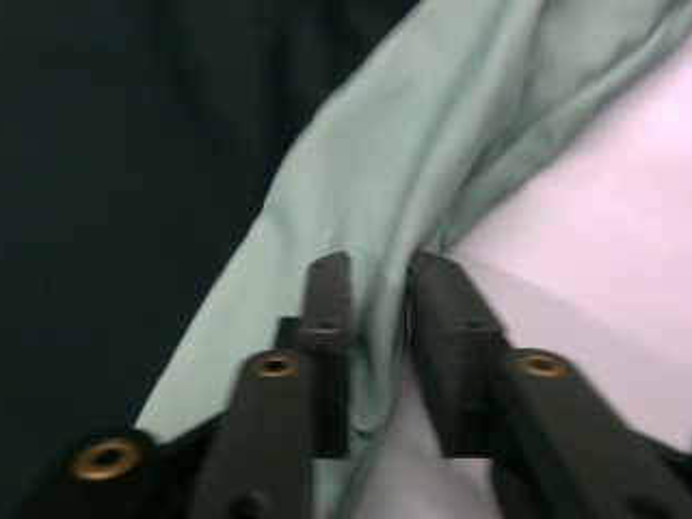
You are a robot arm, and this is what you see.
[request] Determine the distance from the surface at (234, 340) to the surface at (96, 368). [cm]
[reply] 5.0 cm.
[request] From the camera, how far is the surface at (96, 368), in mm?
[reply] 121 mm.
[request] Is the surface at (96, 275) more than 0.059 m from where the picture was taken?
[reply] Yep.
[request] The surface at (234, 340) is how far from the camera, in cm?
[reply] 9.7 cm.
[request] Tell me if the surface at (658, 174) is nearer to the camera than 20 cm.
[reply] Yep.
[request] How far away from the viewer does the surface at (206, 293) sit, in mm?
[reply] 125 mm.
